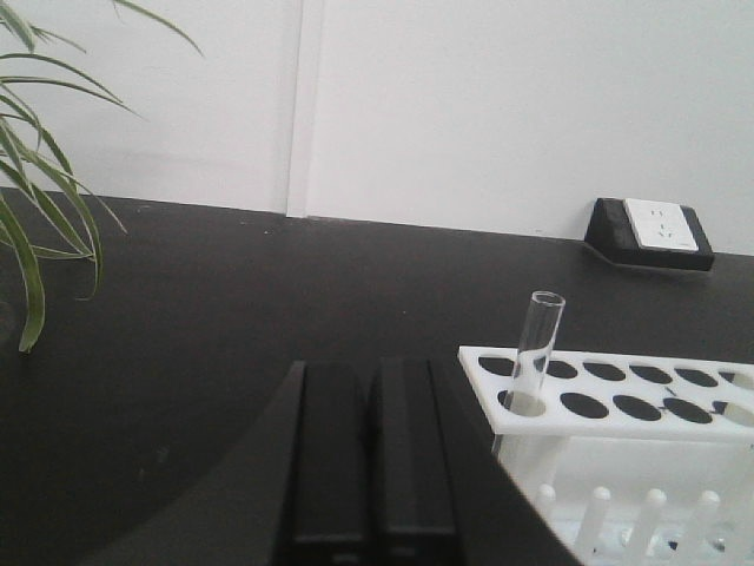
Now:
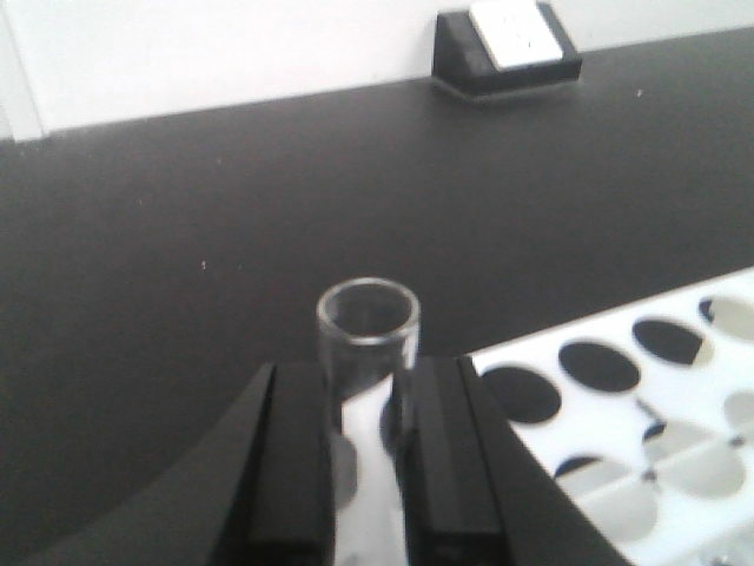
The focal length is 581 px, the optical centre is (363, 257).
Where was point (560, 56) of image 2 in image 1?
[696, 249]
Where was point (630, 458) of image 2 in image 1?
[654, 402]
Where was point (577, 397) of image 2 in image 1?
[634, 379]
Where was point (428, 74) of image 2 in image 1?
[581, 239]
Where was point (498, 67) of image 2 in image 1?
[641, 246]
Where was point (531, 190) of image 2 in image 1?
[647, 332]
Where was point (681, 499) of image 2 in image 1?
[673, 418]
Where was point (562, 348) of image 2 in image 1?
[632, 364]
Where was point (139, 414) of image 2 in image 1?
[365, 373]
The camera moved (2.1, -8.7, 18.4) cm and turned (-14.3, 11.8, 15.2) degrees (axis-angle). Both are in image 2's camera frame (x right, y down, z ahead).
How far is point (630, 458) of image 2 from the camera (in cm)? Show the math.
Same point in image 1: (654, 402)
Lens distortion: small
With the camera's turn undone = (654, 402) rotated by (14.3, -11.8, -15.2) degrees = (521, 192)
Disparity in y = 192 - 458 = -266 px
Pixels from centre = 192 - 257 = -65 px
Depth = (focal length × move down - pixels from centre × move ahead) / disparity = (581 × (-8.7) - (-65) × 18.4) / (-266) = (-5054.7 - (-1196)) / (-266) = -3858.7 / (-266) = 14.5 cm
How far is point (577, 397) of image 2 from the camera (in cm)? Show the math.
Same point in image 1: (634, 379)
Lens distortion: small
With the camera's turn undone = (634, 379) rotated by (14.3, -11.8, -15.2) degrees = (501, 176)
Disparity in y = 176 - 397 = -221 px
Pixels from centre = 176 - 257 = -81 px
Depth = (focal length × move down - pixels from centre × move ahead) / disparity = (581 × (-8.7) - (-81) × 18.4) / (-221) = (-5054.7 - (-1490.4)) / (-221) = -3564.3 / (-221) = 16.1 cm
